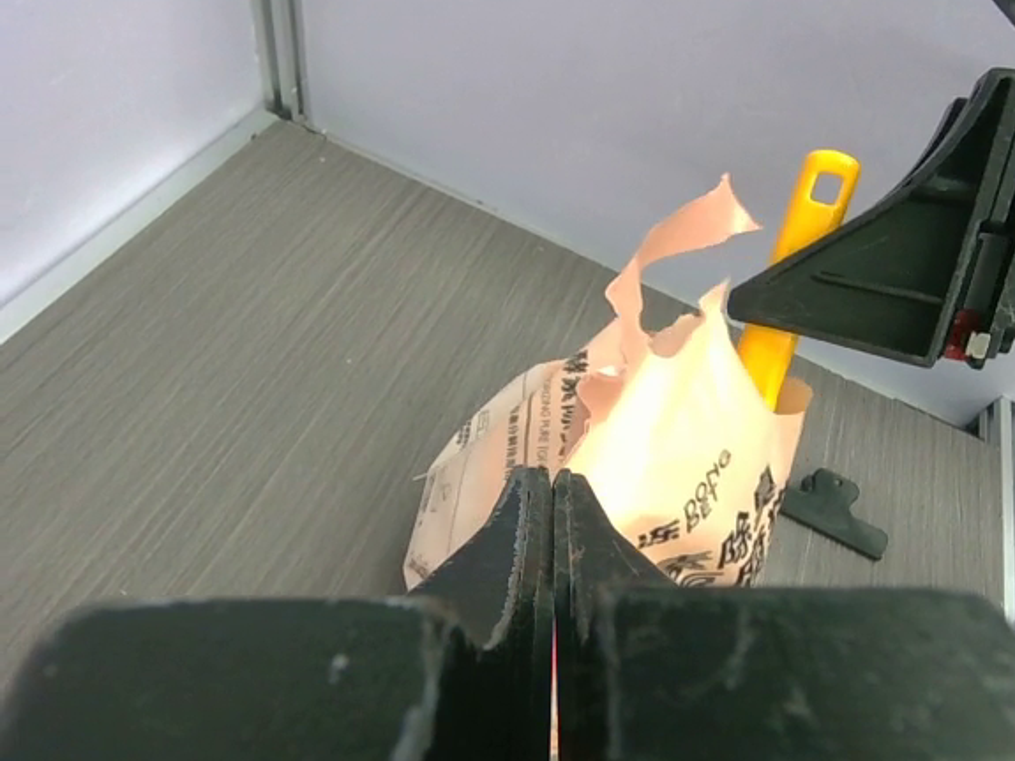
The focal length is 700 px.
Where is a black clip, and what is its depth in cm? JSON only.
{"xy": [818, 504], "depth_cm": 51.0}
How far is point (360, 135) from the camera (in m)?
0.660
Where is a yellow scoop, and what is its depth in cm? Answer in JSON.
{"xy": [766, 348], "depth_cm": 29.4}
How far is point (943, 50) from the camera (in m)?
0.447
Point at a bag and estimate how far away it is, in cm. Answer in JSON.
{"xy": [661, 415], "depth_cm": 23.6}
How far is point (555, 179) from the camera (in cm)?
62.0
